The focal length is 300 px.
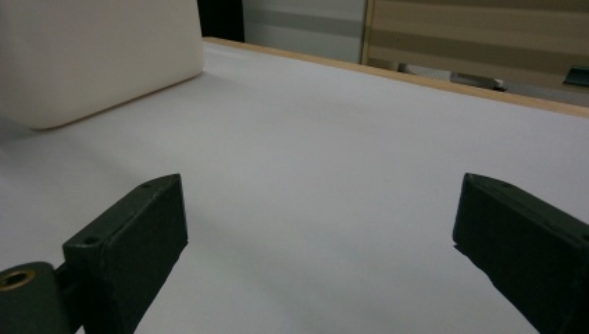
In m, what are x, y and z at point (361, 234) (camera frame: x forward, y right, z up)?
(0.201, 0.045, -0.045)

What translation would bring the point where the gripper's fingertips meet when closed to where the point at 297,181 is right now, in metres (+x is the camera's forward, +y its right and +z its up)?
(0.135, -0.006, -0.006)

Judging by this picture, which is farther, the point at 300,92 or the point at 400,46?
the point at 400,46

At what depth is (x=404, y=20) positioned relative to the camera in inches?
52.43

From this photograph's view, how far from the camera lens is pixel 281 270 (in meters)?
0.180

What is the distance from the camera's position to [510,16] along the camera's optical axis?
111.6 cm

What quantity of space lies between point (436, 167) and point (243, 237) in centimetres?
17.3

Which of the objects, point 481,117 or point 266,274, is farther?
point 481,117

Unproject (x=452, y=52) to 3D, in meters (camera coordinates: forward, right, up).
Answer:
(1.291, 0.680, 0.491)

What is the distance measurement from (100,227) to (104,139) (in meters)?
0.288

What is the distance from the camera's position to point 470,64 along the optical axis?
1277 millimetres

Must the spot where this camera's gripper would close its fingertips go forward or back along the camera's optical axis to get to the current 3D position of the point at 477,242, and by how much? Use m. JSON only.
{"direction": "back", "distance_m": 0.037}

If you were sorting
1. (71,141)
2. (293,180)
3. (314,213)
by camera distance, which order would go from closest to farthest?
1. (314,213)
2. (293,180)
3. (71,141)

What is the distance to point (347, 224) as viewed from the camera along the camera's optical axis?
20.9 centimetres

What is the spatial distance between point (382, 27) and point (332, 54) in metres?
0.281

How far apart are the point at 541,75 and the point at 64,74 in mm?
1482

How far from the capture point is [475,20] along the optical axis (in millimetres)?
1183

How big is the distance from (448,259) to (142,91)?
380mm

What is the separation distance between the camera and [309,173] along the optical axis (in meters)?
0.257

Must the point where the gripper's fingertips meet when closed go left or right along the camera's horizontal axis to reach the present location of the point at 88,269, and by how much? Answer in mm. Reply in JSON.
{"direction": "left", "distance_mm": 50}

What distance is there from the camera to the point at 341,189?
0.238 m

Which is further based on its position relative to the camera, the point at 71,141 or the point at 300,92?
the point at 300,92

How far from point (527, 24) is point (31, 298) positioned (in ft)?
4.874

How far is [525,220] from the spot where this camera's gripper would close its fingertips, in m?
0.064

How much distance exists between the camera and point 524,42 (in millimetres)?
1132

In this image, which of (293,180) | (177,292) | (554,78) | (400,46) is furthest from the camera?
(400,46)

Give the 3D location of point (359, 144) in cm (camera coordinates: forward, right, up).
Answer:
(29.3, 6.3, 2.2)
